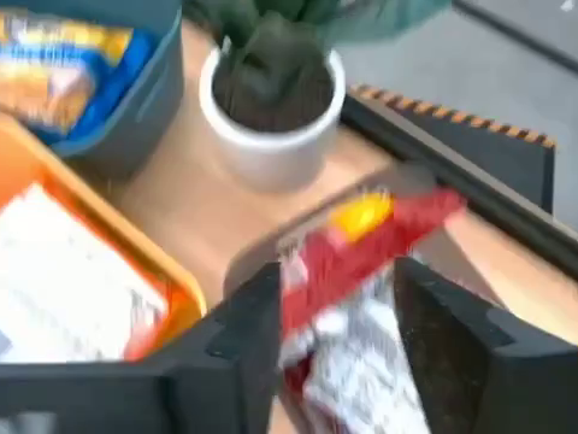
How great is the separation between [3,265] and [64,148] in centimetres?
7.2

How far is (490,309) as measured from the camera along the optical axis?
0.073m

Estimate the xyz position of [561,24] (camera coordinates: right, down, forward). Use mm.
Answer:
(1079, -759, 1509)

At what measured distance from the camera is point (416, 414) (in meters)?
0.186

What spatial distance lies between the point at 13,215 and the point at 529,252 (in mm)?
348

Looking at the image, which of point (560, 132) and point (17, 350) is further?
point (560, 132)

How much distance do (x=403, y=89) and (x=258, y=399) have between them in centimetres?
147.2

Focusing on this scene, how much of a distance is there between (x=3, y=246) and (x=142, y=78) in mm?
125

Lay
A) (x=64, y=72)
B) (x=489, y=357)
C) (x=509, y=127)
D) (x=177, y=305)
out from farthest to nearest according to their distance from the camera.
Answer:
1. (x=509, y=127)
2. (x=64, y=72)
3. (x=177, y=305)
4. (x=489, y=357)

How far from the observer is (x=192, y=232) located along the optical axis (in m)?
0.292

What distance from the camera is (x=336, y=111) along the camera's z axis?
24.9 cm

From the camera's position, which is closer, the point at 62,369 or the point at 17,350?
the point at 62,369

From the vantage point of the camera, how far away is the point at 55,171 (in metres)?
0.223

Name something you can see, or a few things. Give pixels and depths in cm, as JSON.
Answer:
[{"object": "red-and-white packet", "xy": [376, 261], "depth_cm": 17.2}]

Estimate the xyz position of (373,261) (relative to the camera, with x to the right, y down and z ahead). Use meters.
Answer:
(0.037, 0.019, 0.171)

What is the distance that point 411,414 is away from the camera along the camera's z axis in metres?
0.186

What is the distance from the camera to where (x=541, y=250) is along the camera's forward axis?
0.955 feet

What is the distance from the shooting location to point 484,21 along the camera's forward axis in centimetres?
150.0
